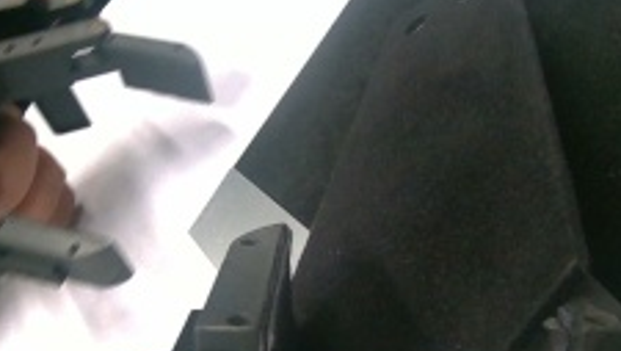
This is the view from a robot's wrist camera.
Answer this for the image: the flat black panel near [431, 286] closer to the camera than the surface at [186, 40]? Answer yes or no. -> yes
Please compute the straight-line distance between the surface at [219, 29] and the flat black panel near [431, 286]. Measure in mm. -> 248
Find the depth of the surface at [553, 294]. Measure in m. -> 0.069
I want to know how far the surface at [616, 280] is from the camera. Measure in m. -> 0.110
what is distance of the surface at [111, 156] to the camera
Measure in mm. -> 315
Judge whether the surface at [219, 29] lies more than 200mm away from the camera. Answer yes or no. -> yes
